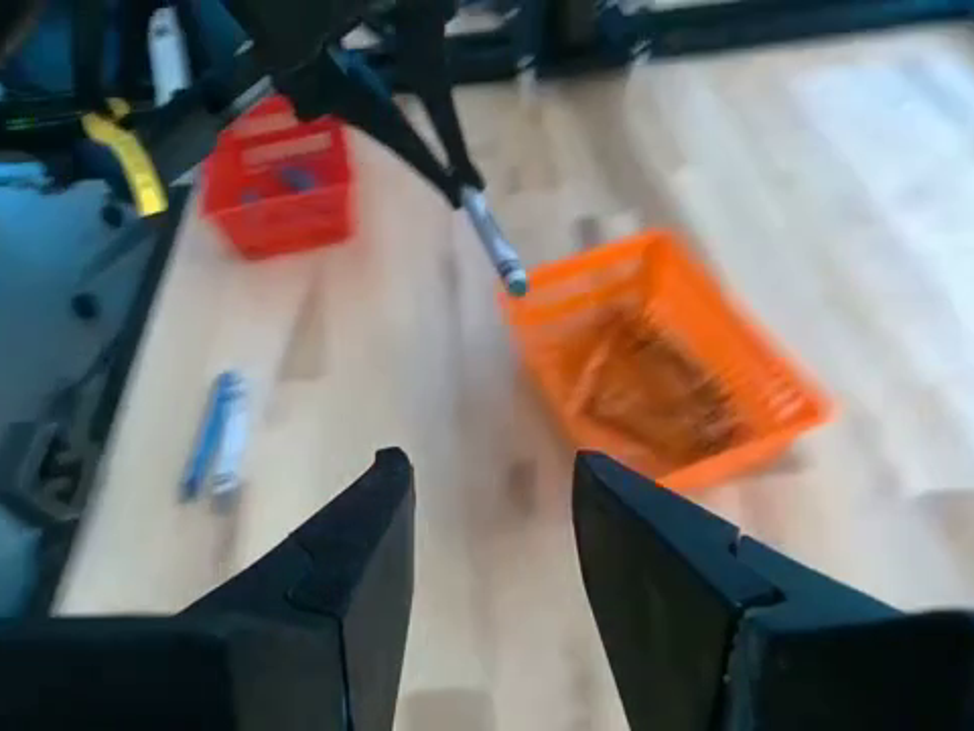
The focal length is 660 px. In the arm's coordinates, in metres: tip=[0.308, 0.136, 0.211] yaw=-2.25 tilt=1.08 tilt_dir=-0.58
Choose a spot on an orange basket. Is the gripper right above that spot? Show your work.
Orange basket: at (638, 277)
Spot straight below the gripper: below the image
Error right in the image ≈ 0.079 m
Error up in the image ≈ 0.253 m
Image right, in the arm's axes = (cos(yaw), sin(yaw)) = (cos(-2.25), sin(-2.25)) = (-0.628, -0.778)
Image up, in the arm's axes = (-sin(yaw), cos(yaw)) = (0.778, -0.628)
Move = error right × image right + error up × image up = 0.079 × (-0.628, -0.778) + 0.253 × (0.778, -0.628) = (0.147, -0.220) m
Goal = tip + move = (0.308, 0.136) + (0.147, -0.220) = (0.455, -0.084) m
Length of the move = √(0.147² + (-0.220)²) = 0.265 m
Lined up (within 0.02 m)? 0.265 ≥ 0.02, so no
